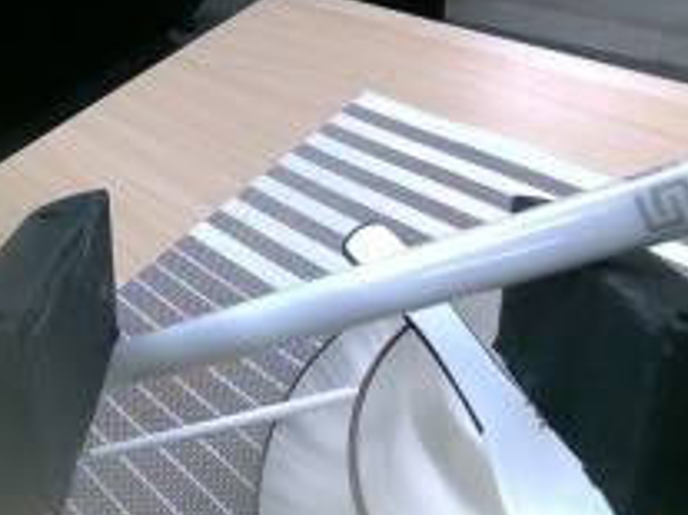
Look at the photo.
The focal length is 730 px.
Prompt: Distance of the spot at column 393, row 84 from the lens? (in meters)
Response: roughly 0.447 meters

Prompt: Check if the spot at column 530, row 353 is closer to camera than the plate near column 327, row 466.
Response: yes

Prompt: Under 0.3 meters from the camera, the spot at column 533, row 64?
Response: no

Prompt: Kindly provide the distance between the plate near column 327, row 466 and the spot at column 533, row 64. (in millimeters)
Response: roughly 290 millimeters

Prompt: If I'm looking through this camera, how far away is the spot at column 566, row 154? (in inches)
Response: roughly 15.1 inches

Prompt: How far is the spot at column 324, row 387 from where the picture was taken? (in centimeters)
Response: roughly 26.9 centimeters

